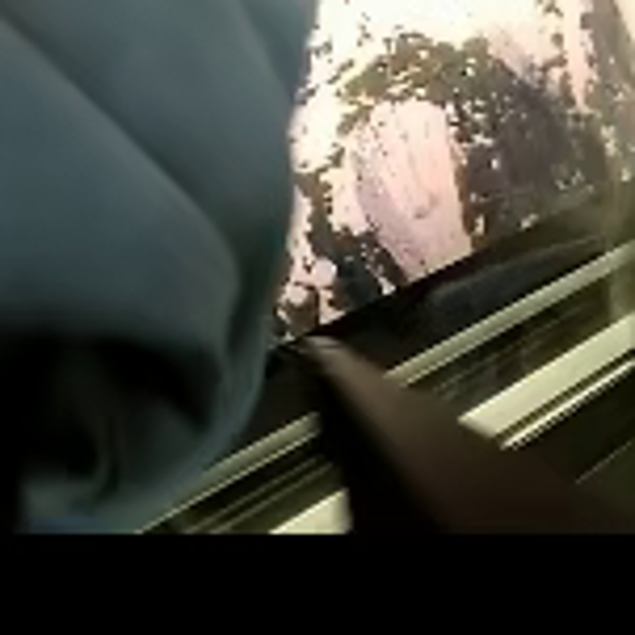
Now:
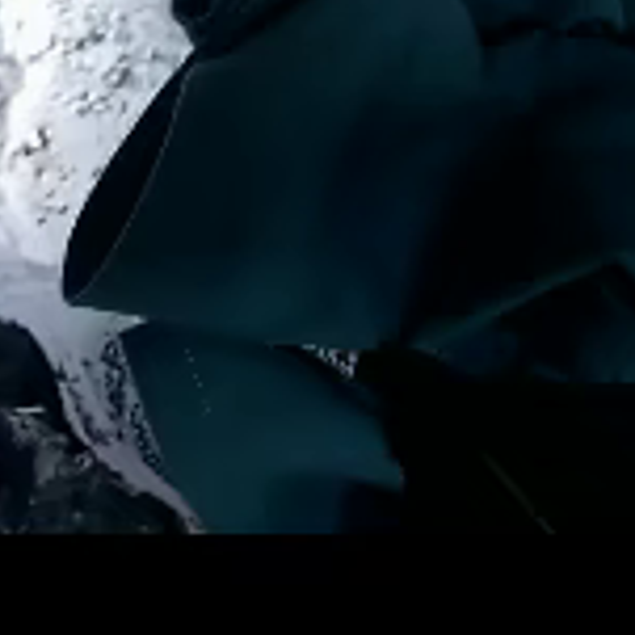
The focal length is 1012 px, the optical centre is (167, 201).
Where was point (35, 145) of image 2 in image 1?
out of view
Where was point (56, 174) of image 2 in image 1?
out of view
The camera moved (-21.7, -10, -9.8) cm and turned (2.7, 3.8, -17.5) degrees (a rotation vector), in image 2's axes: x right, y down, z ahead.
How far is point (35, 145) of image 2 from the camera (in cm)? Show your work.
In image 1: out of view, so can't triangulate
Depth ≈ 21.0 cm
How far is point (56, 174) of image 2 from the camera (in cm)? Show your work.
In image 1: out of view, so can't triangulate
Depth ≈ 21.6 cm
